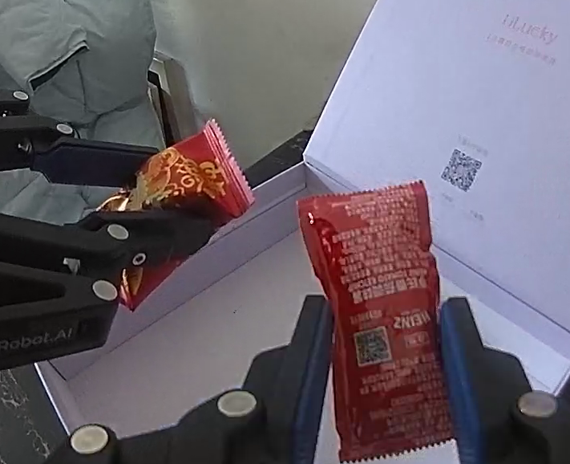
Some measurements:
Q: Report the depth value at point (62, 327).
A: 110 millimetres
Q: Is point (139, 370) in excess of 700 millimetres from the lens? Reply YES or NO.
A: NO
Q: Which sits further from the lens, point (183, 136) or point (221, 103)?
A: point (183, 136)
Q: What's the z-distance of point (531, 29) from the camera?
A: 232 millimetres
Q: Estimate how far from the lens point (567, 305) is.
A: 221 millimetres
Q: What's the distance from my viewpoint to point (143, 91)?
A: 848 millimetres
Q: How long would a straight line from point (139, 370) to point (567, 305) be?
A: 256 millimetres
